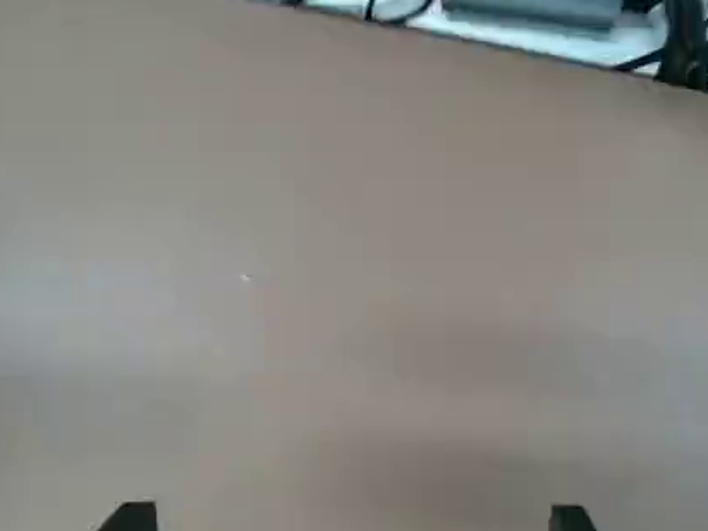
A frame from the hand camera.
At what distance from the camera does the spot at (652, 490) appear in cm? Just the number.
34.8

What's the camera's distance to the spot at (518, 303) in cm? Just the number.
35.8

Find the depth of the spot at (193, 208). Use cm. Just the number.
36.1

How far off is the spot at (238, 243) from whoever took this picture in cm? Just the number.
35.9

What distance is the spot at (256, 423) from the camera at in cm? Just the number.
35.0

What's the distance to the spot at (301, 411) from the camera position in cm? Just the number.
35.1

